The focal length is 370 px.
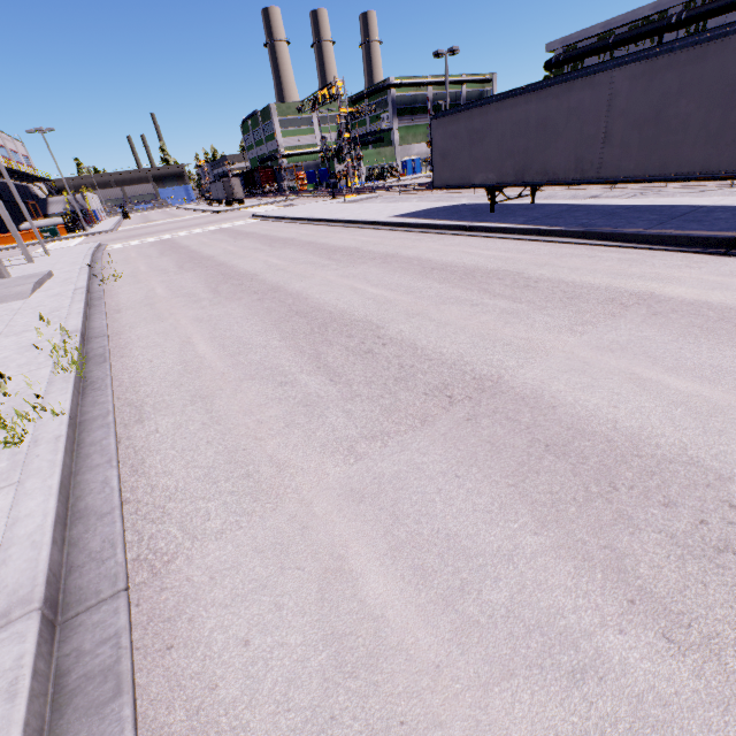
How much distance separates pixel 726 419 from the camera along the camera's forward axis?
335cm

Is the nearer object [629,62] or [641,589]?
[641,589]

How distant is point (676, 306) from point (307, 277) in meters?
7.96

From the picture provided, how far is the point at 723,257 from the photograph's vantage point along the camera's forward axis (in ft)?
23.5

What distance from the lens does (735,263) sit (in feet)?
22.2

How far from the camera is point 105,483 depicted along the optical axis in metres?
3.59

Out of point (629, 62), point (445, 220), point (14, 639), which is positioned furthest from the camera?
point (445, 220)

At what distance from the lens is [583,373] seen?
4297mm

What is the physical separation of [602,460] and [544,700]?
75.1 inches

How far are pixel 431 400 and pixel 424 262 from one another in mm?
6546

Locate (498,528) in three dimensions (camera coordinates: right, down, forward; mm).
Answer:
(953, 1171, 2686)

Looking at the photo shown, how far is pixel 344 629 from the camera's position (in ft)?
7.30

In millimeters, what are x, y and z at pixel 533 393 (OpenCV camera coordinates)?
(1825, 286, 4070)

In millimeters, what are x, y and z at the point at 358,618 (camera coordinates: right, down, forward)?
(-60, 1545, 2273)

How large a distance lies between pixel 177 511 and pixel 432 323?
449cm

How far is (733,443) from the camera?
10.1 ft

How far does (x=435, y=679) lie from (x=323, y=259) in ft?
37.7

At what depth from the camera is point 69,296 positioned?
10.9 metres

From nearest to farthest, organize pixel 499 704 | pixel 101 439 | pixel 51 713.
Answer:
pixel 499 704
pixel 51 713
pixel 101 439

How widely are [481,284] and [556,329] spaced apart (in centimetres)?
257

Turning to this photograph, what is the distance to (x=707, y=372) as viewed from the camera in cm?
400

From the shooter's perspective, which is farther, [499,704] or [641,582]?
[641,582]

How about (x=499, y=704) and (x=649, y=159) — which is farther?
(x=649, y=159)
